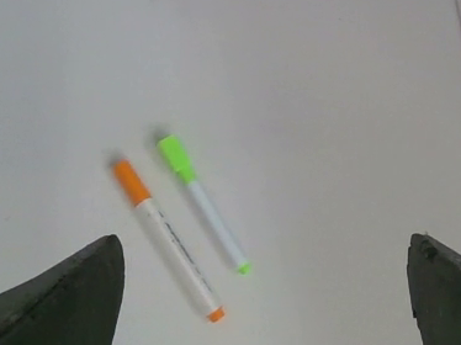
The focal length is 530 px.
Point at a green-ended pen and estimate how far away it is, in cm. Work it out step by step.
Pixel: (171, 150)
Opposite edges: (165, 137), (242, 274)
Span in pixels = √((242 − 165)² + (274 − 137)²) = 157 px
True span ≈ 10.7 cm
Distance from the camera = focal length × true span / span in pixels = 530 × 10.7 / 157 = 36.1 cm
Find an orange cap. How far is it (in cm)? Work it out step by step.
Pixel: (125, 173)
Opposite edges: (117, 162), (142, 200)
Span in pixels = √((142 − 117)² + (200 − 162)²) = 45 px
True span ≈ 3.1 cm
Distance from the camera = focal length × true span / span in pixels = 530 × 3.1 / 45 = 36.5 cm
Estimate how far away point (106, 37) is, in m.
0.378
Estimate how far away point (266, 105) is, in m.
0.399
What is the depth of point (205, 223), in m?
0.364
